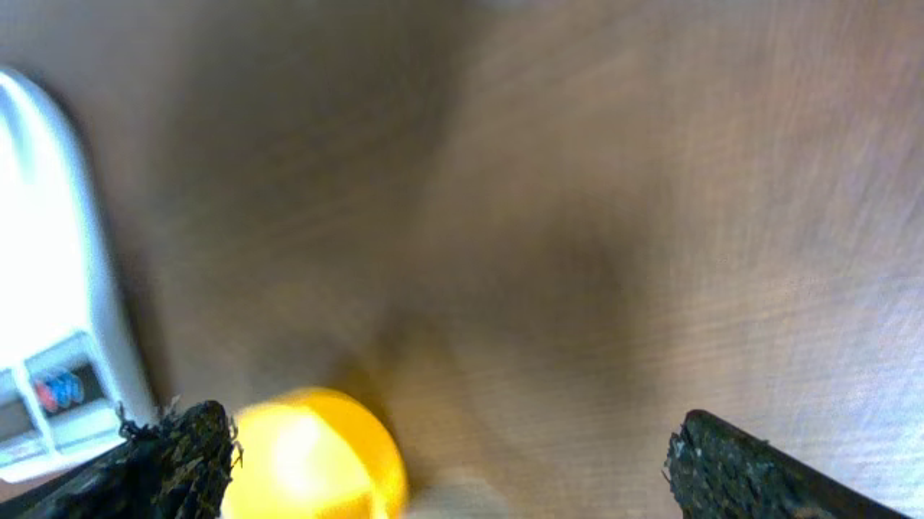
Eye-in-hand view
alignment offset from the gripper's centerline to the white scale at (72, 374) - 7.4 inches to the left, then 2.9 inches down
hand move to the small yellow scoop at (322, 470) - 1.9 inches to the left, then 2.6 inches down, then 1.9 inches forward
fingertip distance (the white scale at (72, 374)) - 9.1 inches
